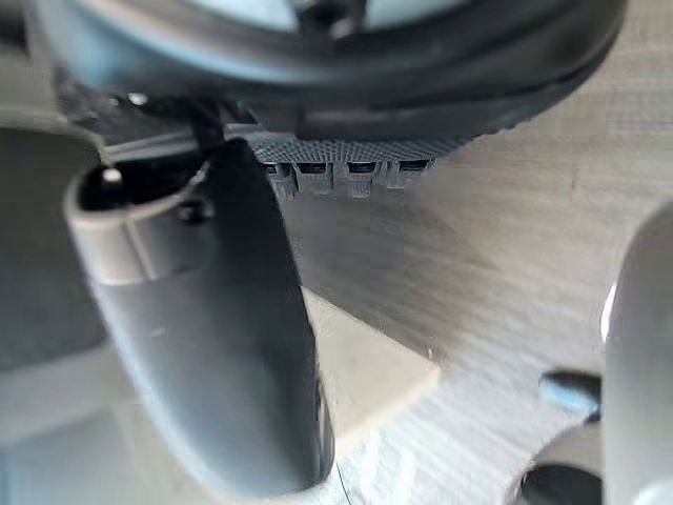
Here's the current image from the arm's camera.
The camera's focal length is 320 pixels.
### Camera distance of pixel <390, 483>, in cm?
92.0 centimetres

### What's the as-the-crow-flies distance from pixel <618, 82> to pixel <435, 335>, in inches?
22.2 inches

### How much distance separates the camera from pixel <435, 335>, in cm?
75.1 centimetres

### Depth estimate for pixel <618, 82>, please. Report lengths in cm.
47.1 centimetres

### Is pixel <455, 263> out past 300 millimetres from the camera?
yes

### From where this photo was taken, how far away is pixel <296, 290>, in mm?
69 millimetres

